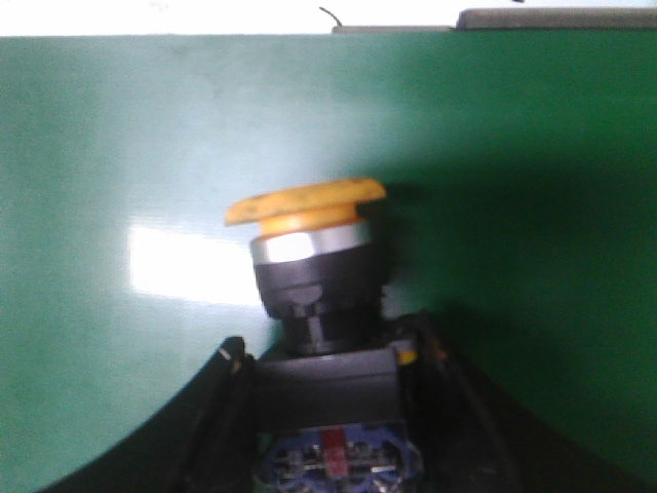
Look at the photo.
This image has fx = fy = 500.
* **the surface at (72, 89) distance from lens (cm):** 14.4
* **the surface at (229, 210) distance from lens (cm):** 10.7
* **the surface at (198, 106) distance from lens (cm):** 14.0
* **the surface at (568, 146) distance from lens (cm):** 13.0
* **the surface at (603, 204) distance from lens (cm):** 13.0
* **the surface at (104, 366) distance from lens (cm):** 14.4
